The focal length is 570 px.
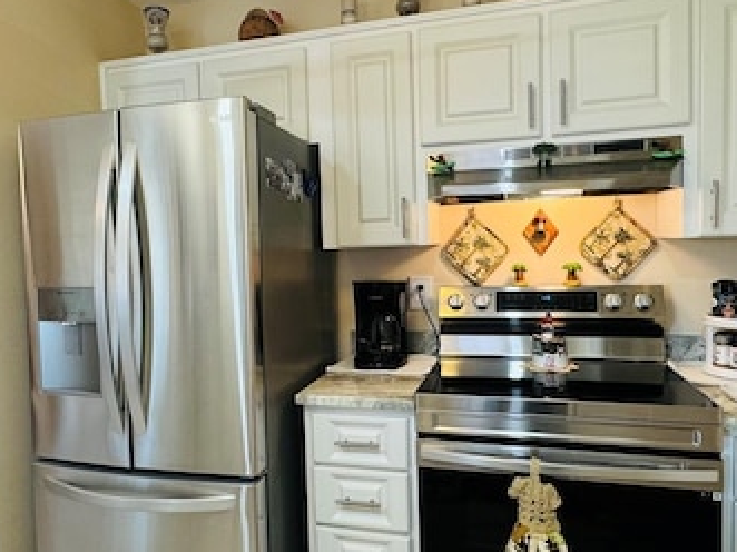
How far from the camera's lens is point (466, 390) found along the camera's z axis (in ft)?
5.77

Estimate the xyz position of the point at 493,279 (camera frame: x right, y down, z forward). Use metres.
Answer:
(0.49, 0.01, 2.33)

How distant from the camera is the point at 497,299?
222 cm

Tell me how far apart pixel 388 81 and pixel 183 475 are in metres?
1.49

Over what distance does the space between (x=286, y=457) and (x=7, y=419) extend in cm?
96

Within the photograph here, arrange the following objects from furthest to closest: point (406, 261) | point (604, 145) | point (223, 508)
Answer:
point (406, 261)
point (604, 145)
point (223, 508)

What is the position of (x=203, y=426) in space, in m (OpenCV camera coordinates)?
(-0.49, 0.44, 1.66)

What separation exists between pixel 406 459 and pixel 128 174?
3.96 feet

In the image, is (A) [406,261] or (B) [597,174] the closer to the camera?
(B) [597,174]

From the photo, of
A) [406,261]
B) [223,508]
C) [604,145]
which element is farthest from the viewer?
[406,261]

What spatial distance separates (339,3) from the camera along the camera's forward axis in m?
2.40

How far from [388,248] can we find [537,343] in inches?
27.4

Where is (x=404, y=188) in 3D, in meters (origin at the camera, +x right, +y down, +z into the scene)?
(0.12, -0.32, 2.08)

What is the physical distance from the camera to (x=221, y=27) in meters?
2.56

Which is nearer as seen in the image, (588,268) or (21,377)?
(21,377)

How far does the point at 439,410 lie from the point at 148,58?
5.84ft

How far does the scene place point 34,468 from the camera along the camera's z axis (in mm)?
1849

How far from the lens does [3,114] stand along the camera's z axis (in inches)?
73.9

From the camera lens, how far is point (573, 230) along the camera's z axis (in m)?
2.27

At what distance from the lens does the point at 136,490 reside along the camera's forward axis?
1.71 metres

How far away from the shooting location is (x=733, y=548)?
5.18 ft

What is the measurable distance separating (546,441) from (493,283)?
829 millimetres

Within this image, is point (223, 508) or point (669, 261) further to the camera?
point (669, 261)
